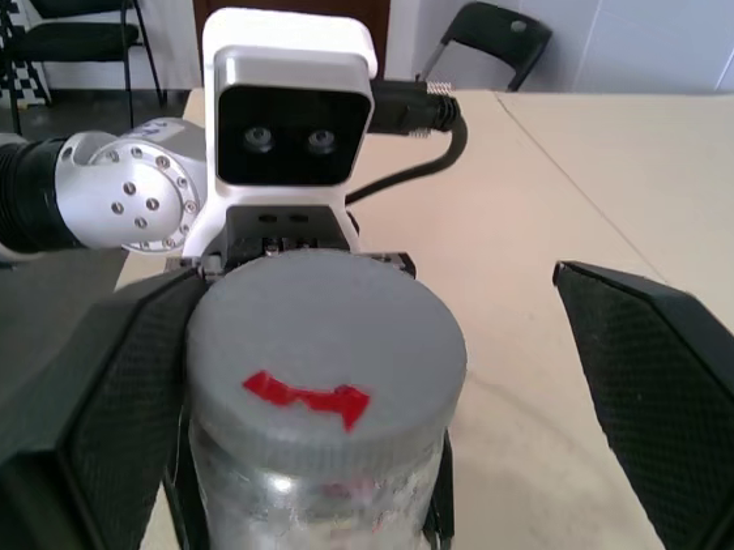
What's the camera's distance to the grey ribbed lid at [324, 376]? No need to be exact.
Maybe 8 centimetres.
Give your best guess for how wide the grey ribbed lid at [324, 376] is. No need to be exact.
The grey ribbed lid at [324, 376]: about 4 centimetres.
